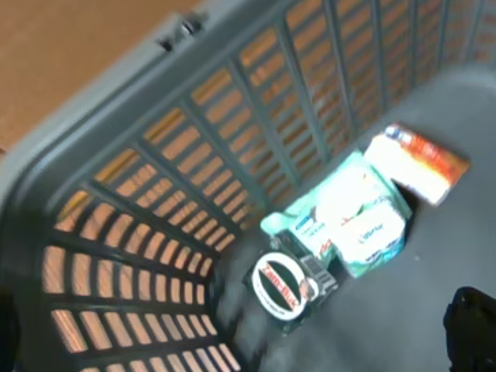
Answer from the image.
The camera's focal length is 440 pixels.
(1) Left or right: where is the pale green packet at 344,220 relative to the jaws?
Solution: right
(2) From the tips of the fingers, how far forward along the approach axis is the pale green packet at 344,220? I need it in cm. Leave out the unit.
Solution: 24.5
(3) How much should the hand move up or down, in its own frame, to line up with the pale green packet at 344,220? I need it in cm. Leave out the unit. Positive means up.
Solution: -14.2
